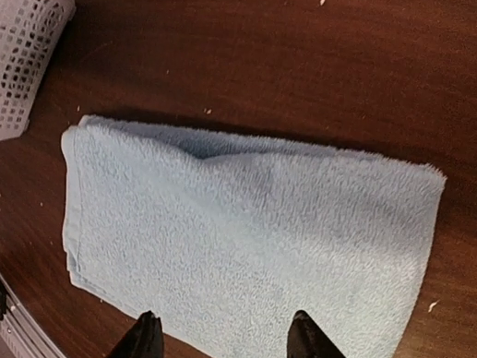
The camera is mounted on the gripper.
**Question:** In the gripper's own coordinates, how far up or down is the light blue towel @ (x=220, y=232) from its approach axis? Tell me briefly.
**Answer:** Go 0.041 m down.

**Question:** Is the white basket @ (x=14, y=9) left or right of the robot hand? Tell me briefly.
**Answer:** Should be left.

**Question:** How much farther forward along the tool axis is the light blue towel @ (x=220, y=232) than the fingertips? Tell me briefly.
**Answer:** Roughly 0.107 m.

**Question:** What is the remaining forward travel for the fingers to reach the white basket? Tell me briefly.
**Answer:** Close to 0.227 m.

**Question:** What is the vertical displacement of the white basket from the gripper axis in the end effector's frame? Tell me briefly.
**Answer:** Approximately 0.129 m up.

